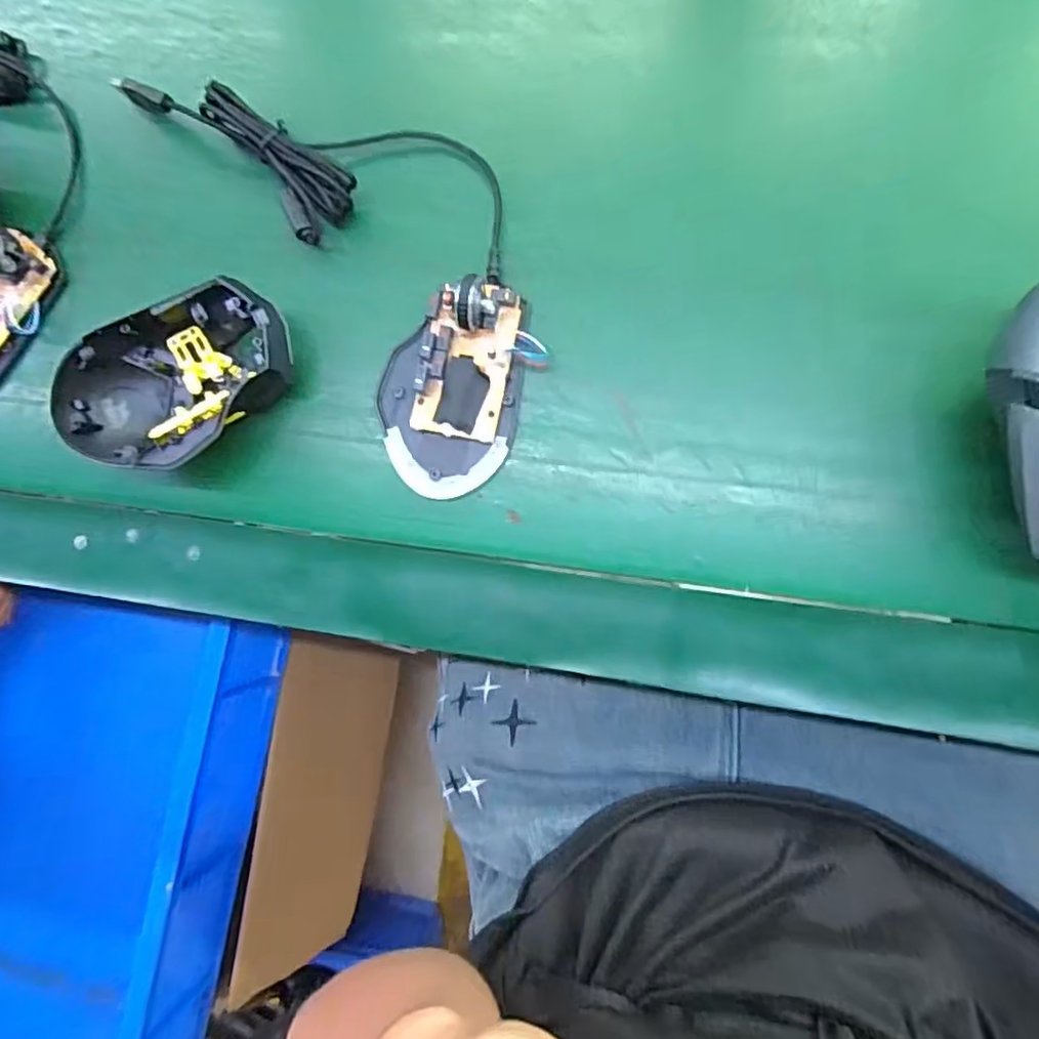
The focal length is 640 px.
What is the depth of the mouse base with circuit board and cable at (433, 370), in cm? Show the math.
Endpoints: (130, 80), (437, 501)
Physical span ≈ 26.8 cm
Apparent span = √((437 − 130)² + (501 − 80)²) = 521 px
Distance from the camera = focal length × physical span / apparent span = 640 × 26.8 / 521 = 32.9 cm
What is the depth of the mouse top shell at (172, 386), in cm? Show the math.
Endpoints: (53, 425), (288, 328)
Physical span ≈ 13.3 cm
Apparent span = √((288 − 53)² + (425 − 328)²) = 254 px
Distance from the camera = focal length × physical span / apparent span = 640 × 13.3 / 254 = 33.5 cm
